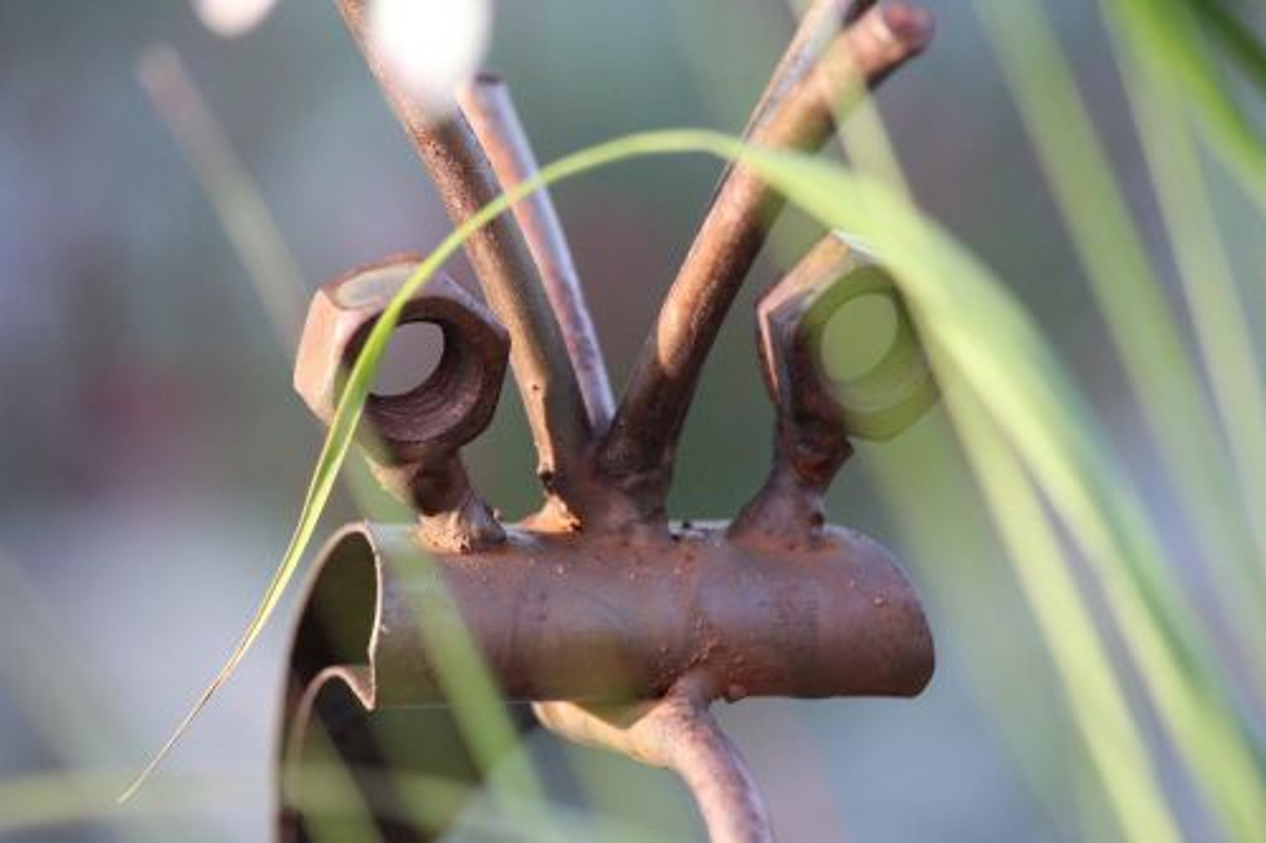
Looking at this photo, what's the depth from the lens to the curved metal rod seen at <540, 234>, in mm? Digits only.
395
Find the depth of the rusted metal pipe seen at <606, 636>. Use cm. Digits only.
33.7
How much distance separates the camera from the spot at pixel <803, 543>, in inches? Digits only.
13.7
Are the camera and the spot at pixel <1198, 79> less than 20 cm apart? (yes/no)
No
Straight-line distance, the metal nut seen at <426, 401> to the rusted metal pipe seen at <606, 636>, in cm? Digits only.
3.3
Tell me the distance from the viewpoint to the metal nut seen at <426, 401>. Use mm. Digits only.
330
